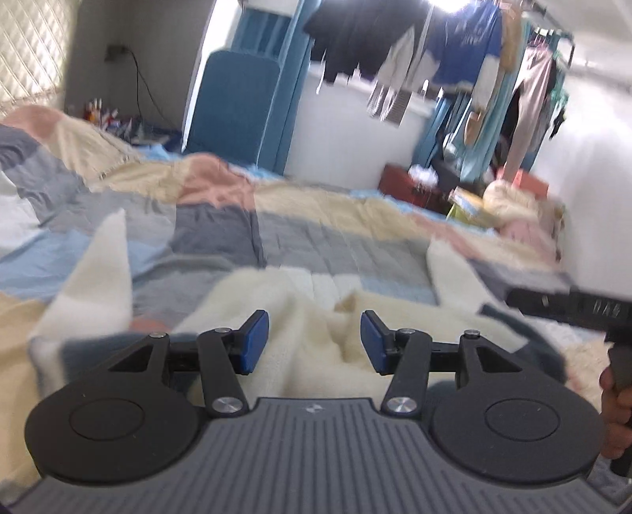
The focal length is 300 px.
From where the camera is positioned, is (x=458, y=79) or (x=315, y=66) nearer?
(x=458, y=79)

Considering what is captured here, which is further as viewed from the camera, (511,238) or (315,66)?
(315,66)

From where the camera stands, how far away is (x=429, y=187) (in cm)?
200.6

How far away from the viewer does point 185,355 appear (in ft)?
0.274

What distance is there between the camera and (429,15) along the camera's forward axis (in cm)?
130.7

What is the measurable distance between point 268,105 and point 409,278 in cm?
110.3

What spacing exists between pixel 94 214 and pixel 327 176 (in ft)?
7.058

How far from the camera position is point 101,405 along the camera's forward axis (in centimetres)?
5.0

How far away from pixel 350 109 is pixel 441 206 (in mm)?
1031

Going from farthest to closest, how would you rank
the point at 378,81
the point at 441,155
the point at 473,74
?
the point at 441,155 → the point at 378,81 → the point at 473,74

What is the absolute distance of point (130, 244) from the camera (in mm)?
395

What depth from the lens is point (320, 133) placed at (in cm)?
223.7

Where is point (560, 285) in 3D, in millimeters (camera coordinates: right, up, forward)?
(877, -139, 795)

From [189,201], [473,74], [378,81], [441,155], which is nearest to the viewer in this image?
[189,201]

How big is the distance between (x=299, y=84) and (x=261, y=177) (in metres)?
1.509

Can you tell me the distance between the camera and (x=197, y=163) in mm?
634

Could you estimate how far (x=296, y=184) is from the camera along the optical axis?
794 millimetres

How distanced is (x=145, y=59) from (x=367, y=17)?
1.044m

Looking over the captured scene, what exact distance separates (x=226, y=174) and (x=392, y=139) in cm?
201.4

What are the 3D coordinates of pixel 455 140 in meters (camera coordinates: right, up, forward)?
(0.867, 0.663, 1.636)

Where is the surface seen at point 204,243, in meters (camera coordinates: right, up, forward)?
(-0.190, 0.006, 0.480)

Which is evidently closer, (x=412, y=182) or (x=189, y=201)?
(x=189, y=201)

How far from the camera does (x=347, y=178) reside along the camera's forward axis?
2486mm
